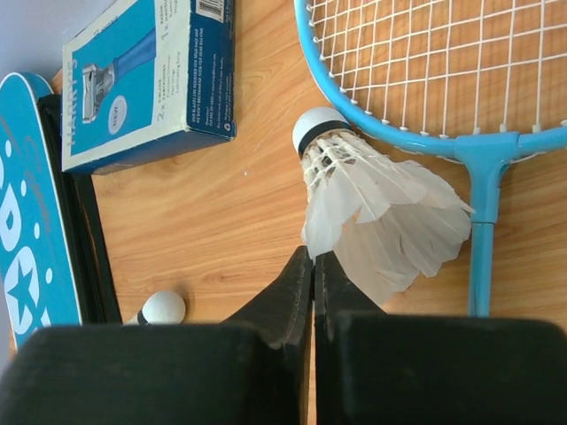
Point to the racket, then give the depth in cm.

(485, 156), 12.5 cm

